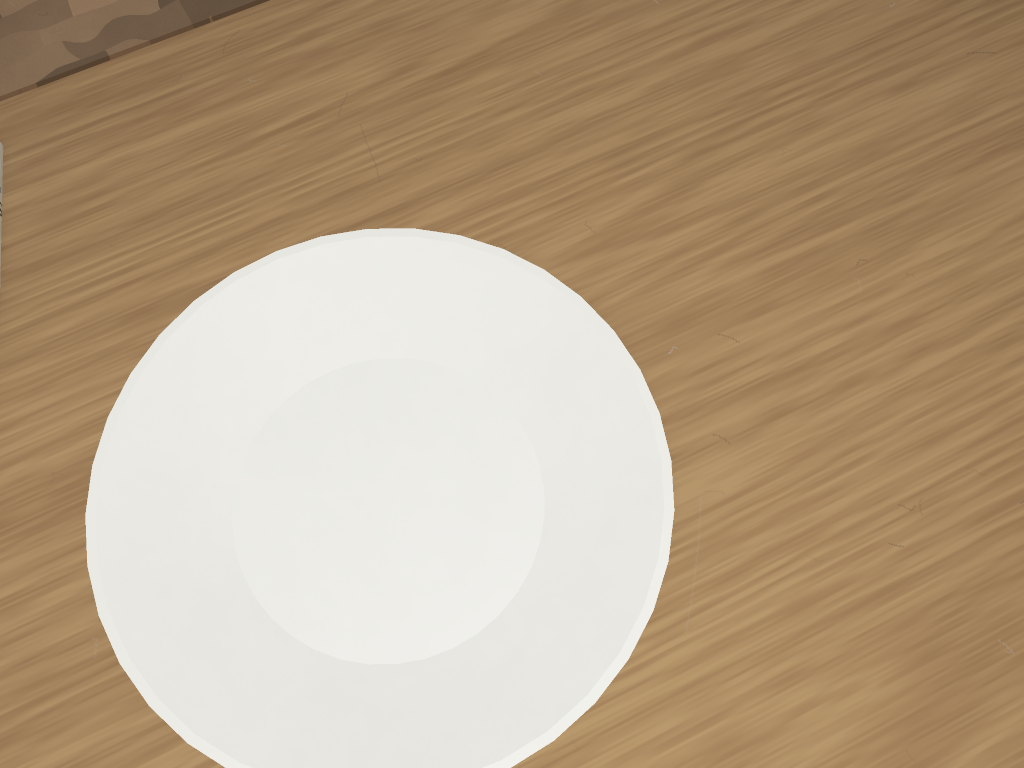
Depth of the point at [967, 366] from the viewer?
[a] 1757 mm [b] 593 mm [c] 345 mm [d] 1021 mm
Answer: [c]
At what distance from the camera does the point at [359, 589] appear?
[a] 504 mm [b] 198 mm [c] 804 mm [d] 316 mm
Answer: [d]
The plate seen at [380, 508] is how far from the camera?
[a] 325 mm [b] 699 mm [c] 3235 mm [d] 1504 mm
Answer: [a]
